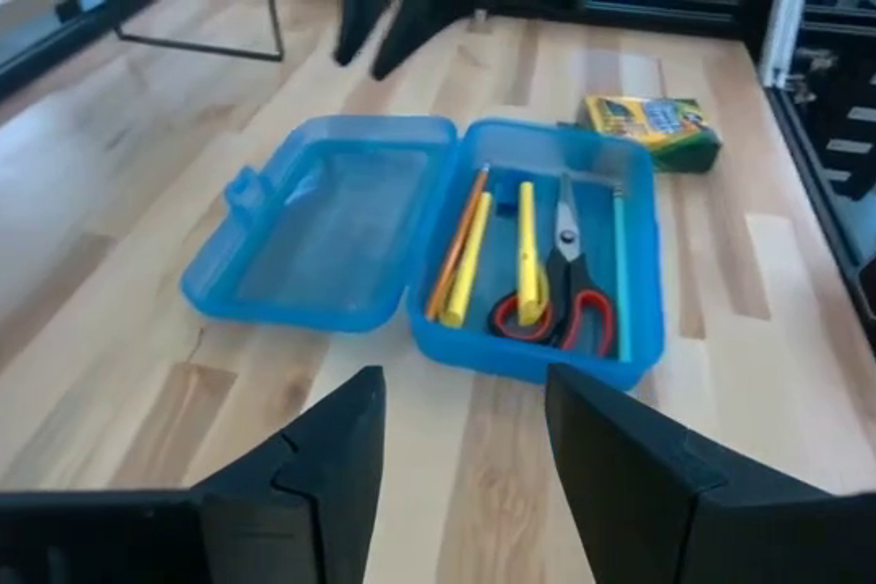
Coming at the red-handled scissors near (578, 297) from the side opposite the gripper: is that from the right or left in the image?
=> right
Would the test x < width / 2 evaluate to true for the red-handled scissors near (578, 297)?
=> no
